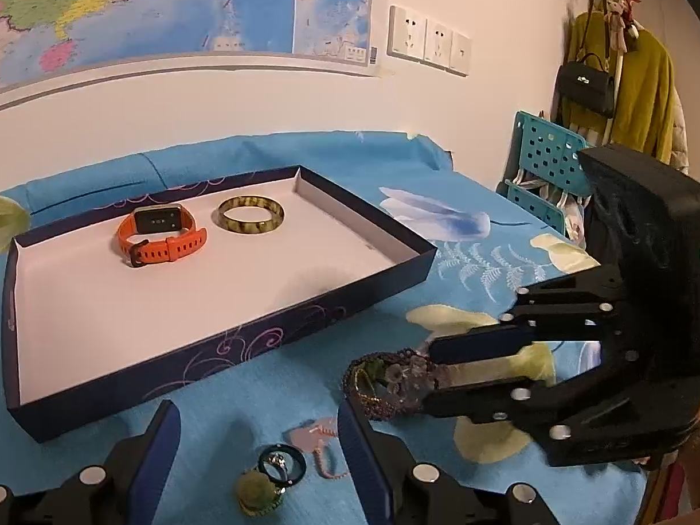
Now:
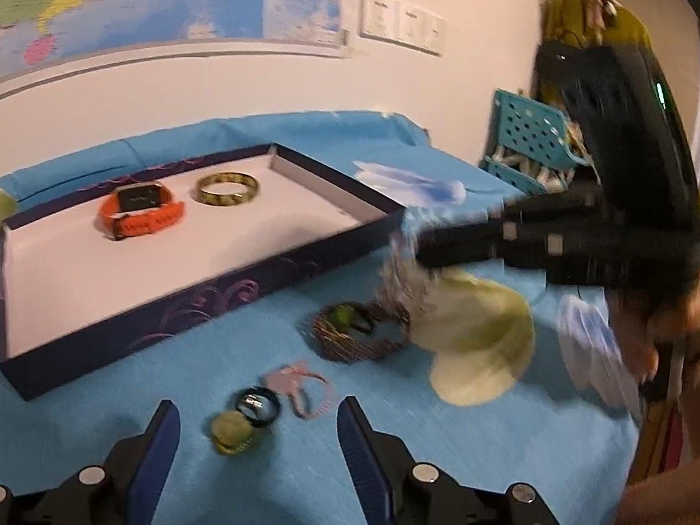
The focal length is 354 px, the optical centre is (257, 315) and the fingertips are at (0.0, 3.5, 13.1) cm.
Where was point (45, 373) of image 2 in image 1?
[59, 416]
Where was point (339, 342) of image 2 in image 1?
[366, 398]
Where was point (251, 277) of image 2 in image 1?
[277, 324]
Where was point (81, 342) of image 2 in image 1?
[98, 392]
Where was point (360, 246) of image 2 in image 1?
[389, 287]
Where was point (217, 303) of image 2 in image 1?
[242, 351]
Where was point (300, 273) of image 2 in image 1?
[328, 318]
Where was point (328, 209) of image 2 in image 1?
[355, 242]
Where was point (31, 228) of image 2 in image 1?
[43, 246]
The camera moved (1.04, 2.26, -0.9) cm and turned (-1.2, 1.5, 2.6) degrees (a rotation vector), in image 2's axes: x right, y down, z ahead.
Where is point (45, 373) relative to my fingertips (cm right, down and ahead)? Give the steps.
Same point in image 1: (59, 416)
Lens distortion: too large to triangulate
Depth ≈ 15.5 cm
Right of the camera ≈ -10.8 cm
Down from the camera ≈ 2.9 cm
Offset = (right, down, depth) − fingertips = (-10.8, 2.9, 15.5) − (0.0, 3.5, 13.1) = (-10.8, -0.6, 2.4) cm
Would the fingertips close on that exact spot? no
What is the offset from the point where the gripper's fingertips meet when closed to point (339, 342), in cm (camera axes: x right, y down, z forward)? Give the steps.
Same point in image 1: (366, 398)
Lens distortion: too large to triangulate
Depth ≈ 18.5 cm
Right of the camera = (x − centre x) × depth / focal length = (339 − 257) × 18.5 / 354 = 4.3 cm
Down from the camera = (y − centre y) × depth / focal length = (342 − 315) × 18.5 / 354 = 1.4 cm
Offset = (right, down, depth) − fingertips = (4.3, 1.4, 18.5) − (0.0, 3.5, 13.1) = (4.3, -2.1, 5.4) cm
Would the fingertips close on that exact spot? no
